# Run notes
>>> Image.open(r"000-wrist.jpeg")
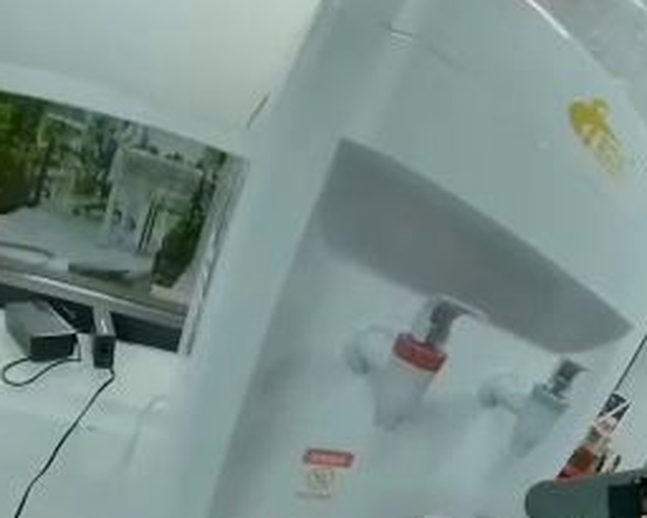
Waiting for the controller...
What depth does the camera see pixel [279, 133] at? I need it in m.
roughly 0.150 m
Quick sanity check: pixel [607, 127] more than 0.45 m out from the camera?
no
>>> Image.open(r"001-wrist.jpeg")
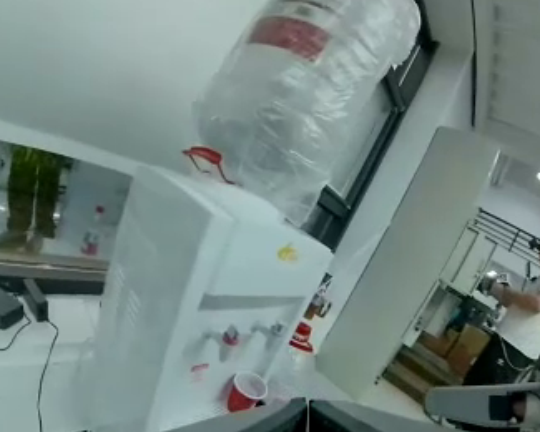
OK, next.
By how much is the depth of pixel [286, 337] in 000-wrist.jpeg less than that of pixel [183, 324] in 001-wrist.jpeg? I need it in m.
0.092 m
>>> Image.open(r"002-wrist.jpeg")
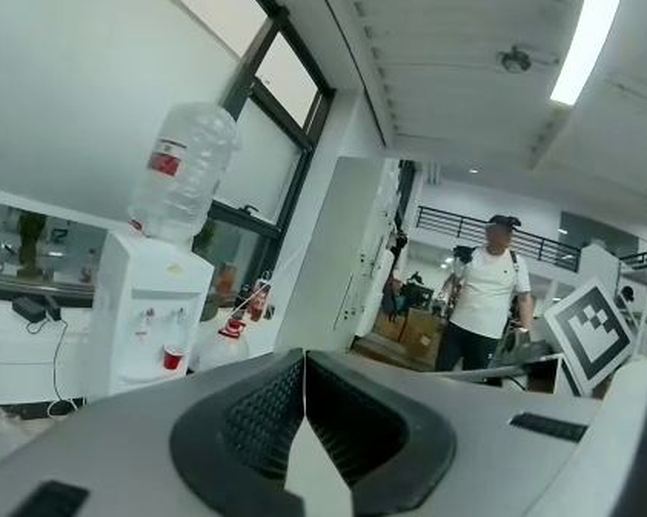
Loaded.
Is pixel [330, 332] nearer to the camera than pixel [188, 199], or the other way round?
pixel [188, 199]
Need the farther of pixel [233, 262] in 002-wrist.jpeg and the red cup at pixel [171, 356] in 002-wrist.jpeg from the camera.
pixel [233, 262] in 002-wrist.jpeg
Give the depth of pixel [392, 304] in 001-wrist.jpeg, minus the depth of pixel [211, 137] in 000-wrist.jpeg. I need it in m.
0.575 m
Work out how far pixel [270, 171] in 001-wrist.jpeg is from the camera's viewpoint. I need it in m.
roughly 0.392 m
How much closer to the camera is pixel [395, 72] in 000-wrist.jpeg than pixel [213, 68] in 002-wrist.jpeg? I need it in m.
0.874 m
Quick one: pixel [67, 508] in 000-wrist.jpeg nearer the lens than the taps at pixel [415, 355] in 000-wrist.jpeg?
no
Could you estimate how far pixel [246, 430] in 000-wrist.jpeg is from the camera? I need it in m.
roughly 0.188 m
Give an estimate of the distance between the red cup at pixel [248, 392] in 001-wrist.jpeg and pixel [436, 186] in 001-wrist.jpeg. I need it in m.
roughly 1.550 m
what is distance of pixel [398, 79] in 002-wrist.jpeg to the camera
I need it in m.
roughly 1.996 m
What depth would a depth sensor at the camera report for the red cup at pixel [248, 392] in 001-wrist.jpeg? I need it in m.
roughly 0.427 m
